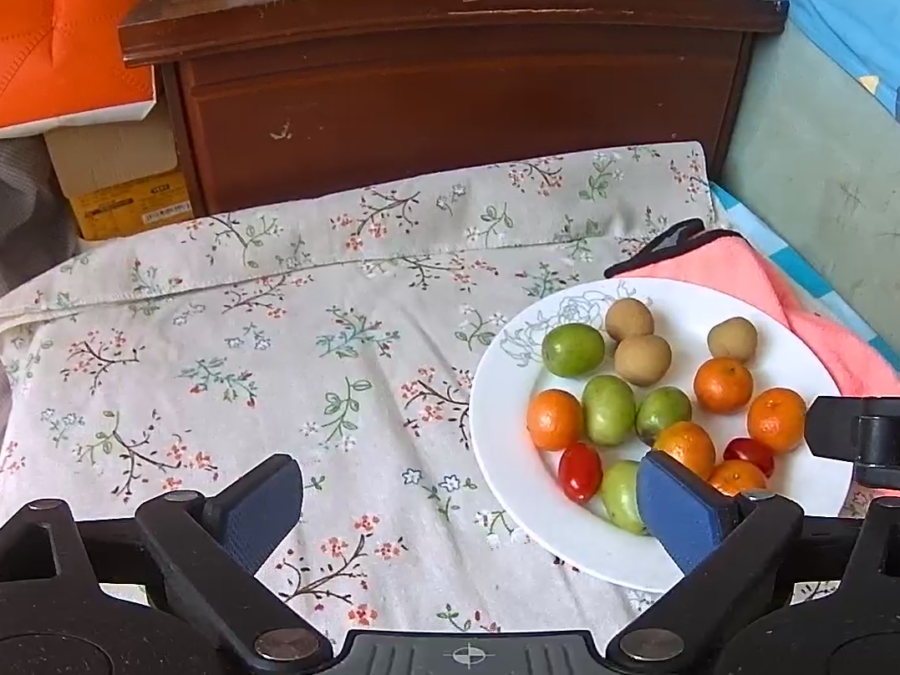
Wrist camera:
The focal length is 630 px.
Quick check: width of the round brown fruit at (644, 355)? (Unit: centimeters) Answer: about 3.1cm
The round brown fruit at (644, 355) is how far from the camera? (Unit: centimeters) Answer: about 31.6cm
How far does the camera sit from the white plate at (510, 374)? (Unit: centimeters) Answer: about 32.6cm
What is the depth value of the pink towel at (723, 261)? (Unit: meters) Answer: about 0.372m
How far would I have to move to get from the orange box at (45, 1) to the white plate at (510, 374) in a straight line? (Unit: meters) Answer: about 0.455m
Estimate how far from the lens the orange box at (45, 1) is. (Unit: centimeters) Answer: about 36.2cm
